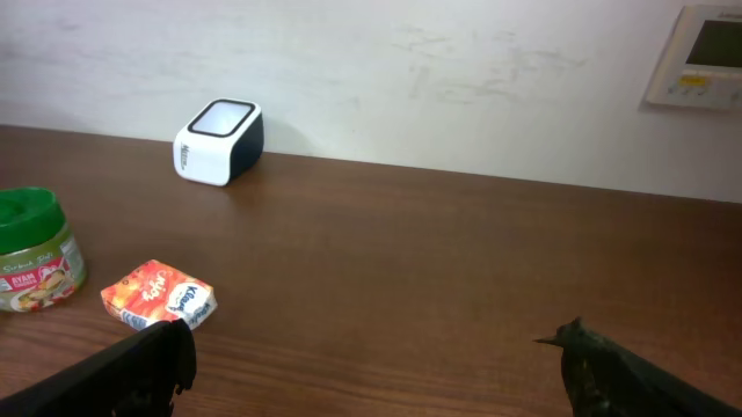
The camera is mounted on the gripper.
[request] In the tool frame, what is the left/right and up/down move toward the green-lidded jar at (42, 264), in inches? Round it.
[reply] left 10 in, down 4 in
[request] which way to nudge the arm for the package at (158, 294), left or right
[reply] left
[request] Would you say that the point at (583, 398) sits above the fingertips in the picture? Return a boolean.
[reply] false
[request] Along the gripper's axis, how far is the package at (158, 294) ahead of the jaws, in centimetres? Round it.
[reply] 17 cm
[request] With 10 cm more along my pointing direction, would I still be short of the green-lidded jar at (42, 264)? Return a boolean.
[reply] true
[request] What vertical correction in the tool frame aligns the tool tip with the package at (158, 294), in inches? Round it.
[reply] down 5 in
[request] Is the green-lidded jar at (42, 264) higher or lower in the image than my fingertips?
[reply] higher
